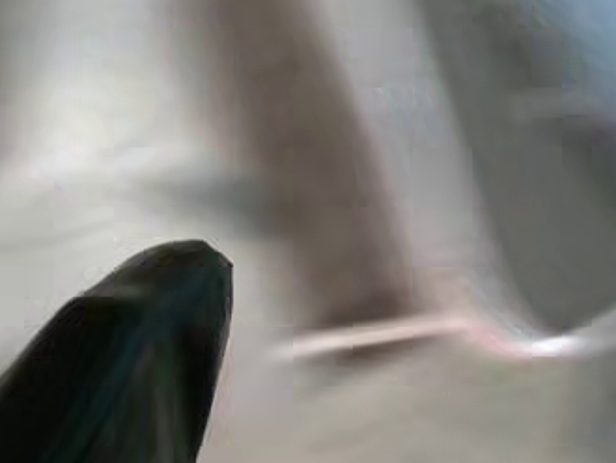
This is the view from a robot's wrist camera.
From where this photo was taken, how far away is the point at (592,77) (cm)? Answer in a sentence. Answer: The depth of the point at (592,77) is 33.5 centimetres.
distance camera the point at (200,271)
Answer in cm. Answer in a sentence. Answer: The distance from the camera to the point at (200,271) is 9.2 centimetres.
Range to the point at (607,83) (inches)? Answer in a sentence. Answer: Looking through the camera, the point at (607,83) is about 13.0 inches away.
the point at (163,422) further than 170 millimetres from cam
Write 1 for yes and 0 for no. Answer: 0
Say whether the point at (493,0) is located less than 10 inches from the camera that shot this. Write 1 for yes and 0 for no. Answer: 0
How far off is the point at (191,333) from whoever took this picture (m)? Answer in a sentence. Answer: Seen from the camera, the point at (191,333) lies at a depth of 0.087 metres.
